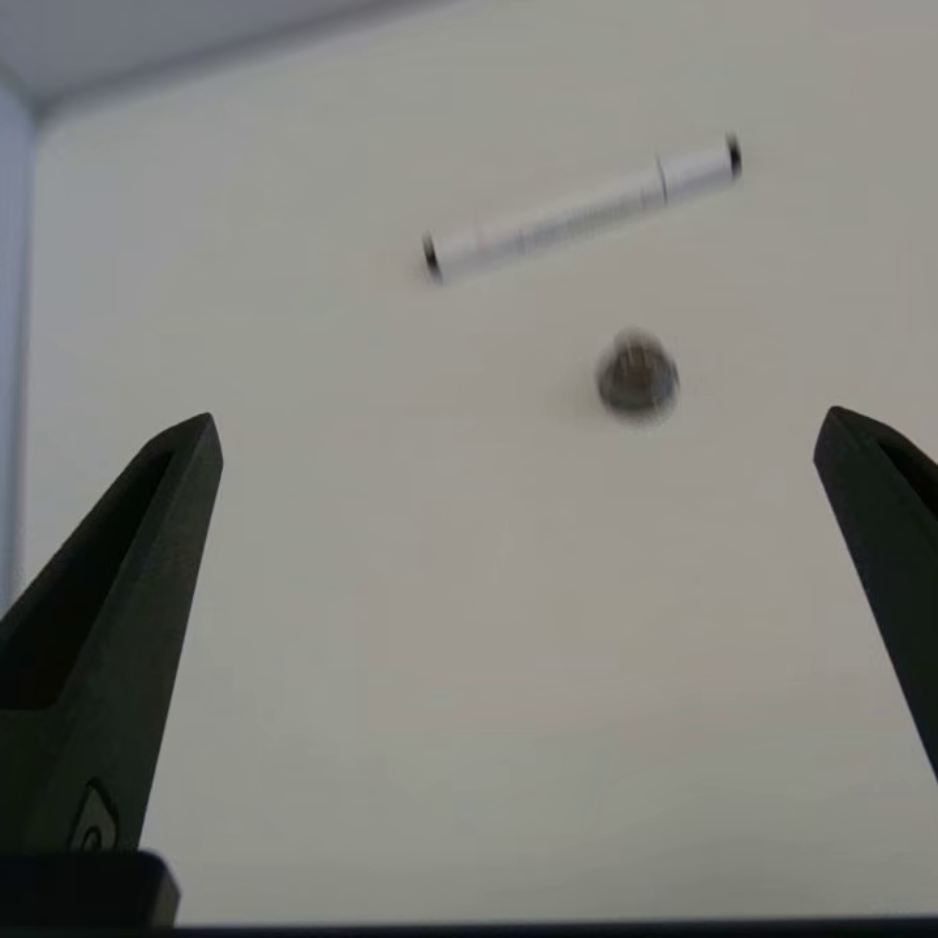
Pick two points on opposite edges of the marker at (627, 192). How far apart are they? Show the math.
Physical span ≈ 16.2 cm
Opposite edges: (426, 261), (740, 154)
Apparent span = √((740 - 426)² + (261 - 154)²) = 332 px
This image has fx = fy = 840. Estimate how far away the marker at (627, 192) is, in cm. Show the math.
Depth = focal length · physical span / apparent span = 840 · 16.2 / 332 = 41.0 cm
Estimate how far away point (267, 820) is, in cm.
37.3
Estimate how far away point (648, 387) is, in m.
0.37
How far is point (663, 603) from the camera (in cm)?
35.8
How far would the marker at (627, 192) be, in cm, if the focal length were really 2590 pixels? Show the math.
Depth = focal length · physical span / apparent span = 2590 · 16.2 / 332 = 126.4 cm
